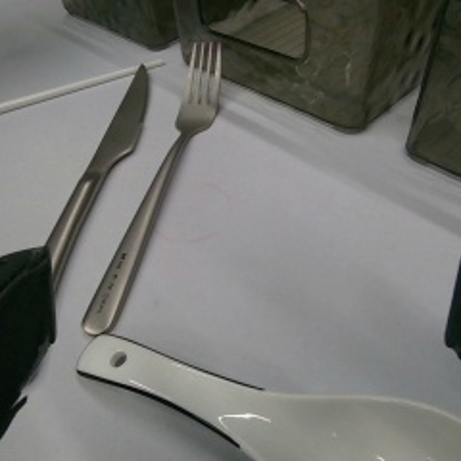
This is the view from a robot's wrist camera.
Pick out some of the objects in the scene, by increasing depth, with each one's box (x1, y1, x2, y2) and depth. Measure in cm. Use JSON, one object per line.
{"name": "gray translucent plastic basket", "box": [175, 0, 442, 131], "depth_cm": 20.2}
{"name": "silver metal knife", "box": [46, 65, 148, 290], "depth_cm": 24.7}
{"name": "silver metal fork", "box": [83, 42, 221, 334], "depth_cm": 25.9}

